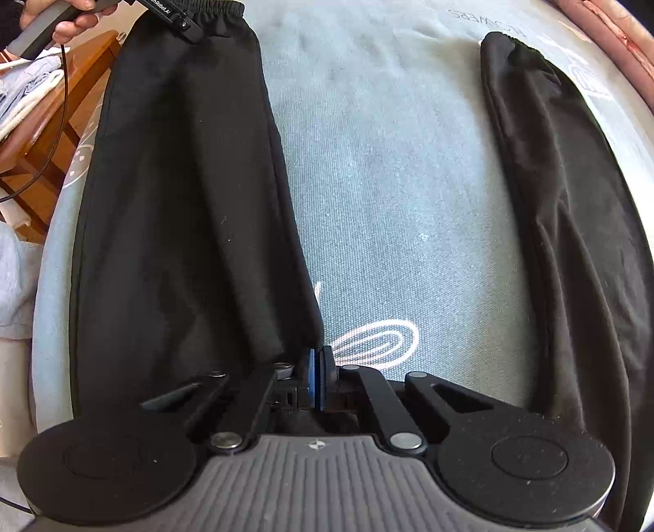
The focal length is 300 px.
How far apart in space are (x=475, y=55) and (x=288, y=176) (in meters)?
0.27

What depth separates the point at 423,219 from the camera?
0.18 m

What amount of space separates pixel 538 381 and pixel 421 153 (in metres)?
0.17

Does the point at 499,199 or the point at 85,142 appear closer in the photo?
the point at 499,199

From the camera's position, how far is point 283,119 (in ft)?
0.69

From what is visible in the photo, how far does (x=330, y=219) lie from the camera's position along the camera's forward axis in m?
0.18

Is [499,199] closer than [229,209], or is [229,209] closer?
[229,209]

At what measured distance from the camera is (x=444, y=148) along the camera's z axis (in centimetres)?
19.9

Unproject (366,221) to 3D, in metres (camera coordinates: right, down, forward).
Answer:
(0.028, -0.037, 0.183)

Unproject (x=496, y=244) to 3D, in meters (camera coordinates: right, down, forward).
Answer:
(0.116, -0.025, 0.177)

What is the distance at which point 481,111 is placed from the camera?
8.31 inches

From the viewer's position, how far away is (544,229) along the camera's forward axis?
16.3 cm

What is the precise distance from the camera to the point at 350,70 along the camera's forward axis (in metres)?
0.23

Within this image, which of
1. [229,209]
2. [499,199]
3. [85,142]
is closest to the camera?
[229,209]

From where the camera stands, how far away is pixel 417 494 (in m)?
0.04

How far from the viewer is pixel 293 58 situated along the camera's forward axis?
236 millimetres

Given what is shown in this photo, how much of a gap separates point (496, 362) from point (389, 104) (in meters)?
0.20

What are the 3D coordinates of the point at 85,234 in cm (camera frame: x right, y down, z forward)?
(-15.9, -3.3, 16.1)

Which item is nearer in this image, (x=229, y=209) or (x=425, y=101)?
(x=229, y=209)

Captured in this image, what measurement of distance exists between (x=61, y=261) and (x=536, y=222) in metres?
0.36

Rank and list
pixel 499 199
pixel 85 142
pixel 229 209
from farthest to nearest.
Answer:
pixel 85 142
pixel 499 199
pixel 229 209

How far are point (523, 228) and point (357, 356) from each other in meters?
0.14

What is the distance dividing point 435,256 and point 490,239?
0.04m
